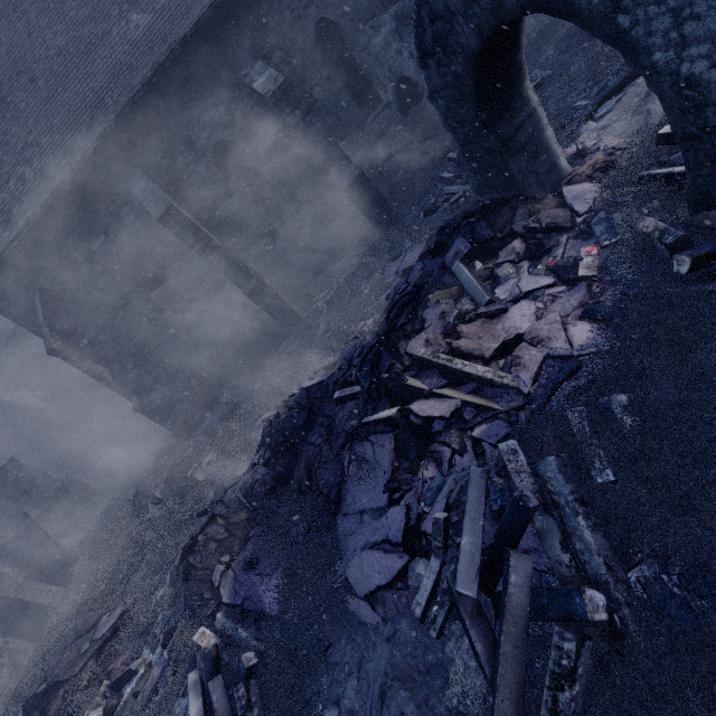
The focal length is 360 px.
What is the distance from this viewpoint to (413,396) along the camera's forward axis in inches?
206

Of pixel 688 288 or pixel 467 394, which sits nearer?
pixel 688 288

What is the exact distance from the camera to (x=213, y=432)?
1047 cm

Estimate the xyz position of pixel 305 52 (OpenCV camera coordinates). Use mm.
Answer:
(-1443, -8487, 9930)

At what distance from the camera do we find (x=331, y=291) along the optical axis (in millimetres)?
11797

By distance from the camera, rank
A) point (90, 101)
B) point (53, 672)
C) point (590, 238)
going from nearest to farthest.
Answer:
1. point (590, 238)
2. point (53, 672)
3. point (90, 101)

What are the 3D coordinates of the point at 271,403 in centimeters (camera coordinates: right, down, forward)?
(-217, 114, 897)

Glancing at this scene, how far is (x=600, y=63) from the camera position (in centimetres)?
786

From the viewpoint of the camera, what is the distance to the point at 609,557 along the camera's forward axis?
8.95 ft

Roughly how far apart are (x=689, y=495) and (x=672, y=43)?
11.8 feet

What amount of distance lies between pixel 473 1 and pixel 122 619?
11837 millimetres

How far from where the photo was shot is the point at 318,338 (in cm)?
901

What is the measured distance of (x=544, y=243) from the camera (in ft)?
18.7

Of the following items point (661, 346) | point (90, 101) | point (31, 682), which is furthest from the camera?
point (90, 101)

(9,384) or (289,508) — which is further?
(9,384)

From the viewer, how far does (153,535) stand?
365 inches

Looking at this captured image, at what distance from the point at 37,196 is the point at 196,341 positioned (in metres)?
5.41

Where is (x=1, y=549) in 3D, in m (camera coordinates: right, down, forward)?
(-12.11, 6.52, 12.17)

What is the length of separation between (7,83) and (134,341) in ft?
25.1

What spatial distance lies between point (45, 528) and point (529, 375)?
17984mm

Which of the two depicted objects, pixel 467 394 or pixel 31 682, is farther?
pixel 31 682

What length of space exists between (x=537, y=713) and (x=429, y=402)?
3.05 metres

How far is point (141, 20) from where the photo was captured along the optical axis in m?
9.22
